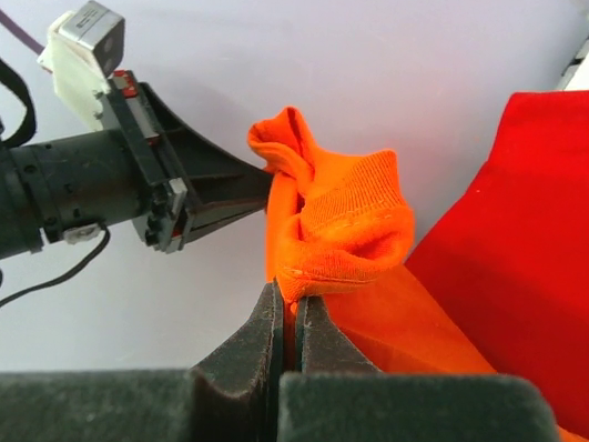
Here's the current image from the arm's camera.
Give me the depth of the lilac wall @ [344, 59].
16.0 inches, roughly.
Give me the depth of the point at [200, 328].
17.1 inches, roughly.
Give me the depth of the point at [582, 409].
8.2 inches, roughly.
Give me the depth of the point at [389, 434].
1.2 inches, roughly.
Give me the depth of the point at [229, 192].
11.6 inches, roughly.
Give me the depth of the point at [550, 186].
12.0 inches, roughly.
